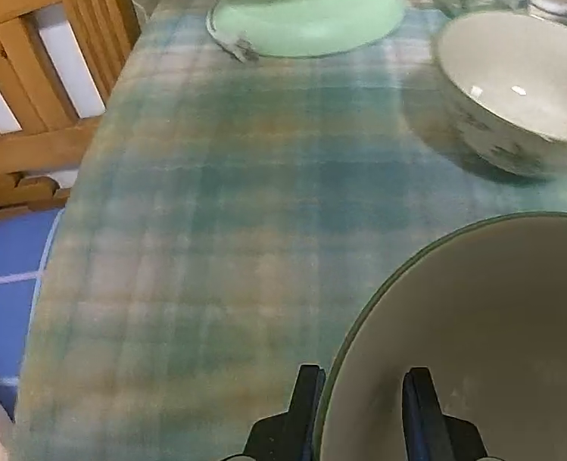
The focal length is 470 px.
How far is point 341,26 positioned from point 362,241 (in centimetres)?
19.9

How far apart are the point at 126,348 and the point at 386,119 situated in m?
0.215

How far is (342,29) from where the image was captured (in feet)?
1.146

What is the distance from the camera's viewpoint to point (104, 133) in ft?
1.067

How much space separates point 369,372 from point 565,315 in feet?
0.221

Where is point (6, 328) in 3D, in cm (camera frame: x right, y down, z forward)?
(-40.9, 13.2, 58.1)

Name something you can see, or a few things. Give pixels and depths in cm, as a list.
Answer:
- checked table (235,199): 27.5 cm

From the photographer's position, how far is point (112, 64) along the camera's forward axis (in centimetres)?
51.9

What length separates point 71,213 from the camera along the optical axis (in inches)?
11.23

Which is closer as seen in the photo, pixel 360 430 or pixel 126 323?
pixel 360 430

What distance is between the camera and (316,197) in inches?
10.61

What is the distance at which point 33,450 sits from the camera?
200mm

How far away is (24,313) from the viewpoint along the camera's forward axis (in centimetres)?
58.8

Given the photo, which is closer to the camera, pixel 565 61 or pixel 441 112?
pixel 565 61

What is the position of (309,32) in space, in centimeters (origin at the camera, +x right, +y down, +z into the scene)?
(1.6, -15.9, 34.9)

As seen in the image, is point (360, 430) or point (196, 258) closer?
point (360, 430)

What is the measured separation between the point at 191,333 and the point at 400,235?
0.403 feet

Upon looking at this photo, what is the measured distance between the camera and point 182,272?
250 millimetres
